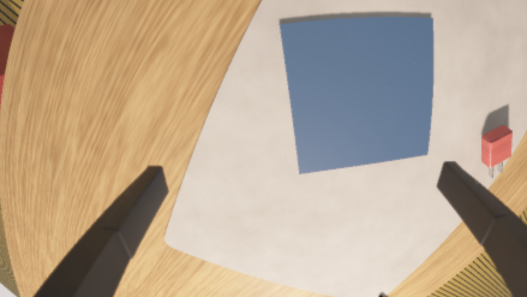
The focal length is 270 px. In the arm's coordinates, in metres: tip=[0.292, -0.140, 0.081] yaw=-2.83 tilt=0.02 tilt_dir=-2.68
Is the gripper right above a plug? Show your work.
Plug: pixel (496, 148)
Spot straight below the gripper: (292, 106)
Error right in the image ≈ 0.177 m
Error up in the image ≈ -0.027 m
Image right, in the arm's axes = (cos(yaw), sin(yaw)) = (cos(-2.83), sin(-2.83)) = (-0.952, -0.307)
Image up, in the arm's axes = (-sin(yaw), cos(yaw)) = (0.307, -0.952)
Move = error right * image right + error up * image up = 0.177 * (-0.952, -0.307) + (-0.027) * (0.307, -0.952) = (-0.177, -0.029) m
New position = tip + move = (0.292, -0.140) + (-0.177, -0.029) = (0.115, -0.169) m
Length of the move = sqrt((-0.177)^2 + (-0.029)^2) = 0.179 m
Lined up (within 0.02 m)? 0.179 >= 0.02, so no
